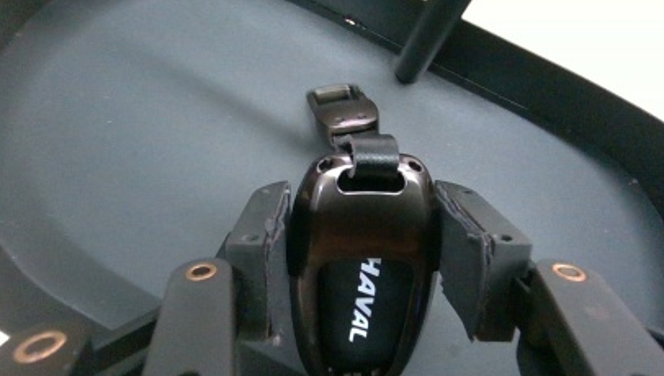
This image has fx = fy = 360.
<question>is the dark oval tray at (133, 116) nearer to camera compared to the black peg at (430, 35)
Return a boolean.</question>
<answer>False</answer>
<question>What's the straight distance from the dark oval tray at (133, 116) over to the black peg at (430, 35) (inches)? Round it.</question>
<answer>Around 5 inches, point to point.</answer>
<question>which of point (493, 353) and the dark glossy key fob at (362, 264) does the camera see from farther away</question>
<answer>Probably point (493, 353).</answer>
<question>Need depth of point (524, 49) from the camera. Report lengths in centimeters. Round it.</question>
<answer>The camera is 12 centimeters from point (524, 49).</answer>
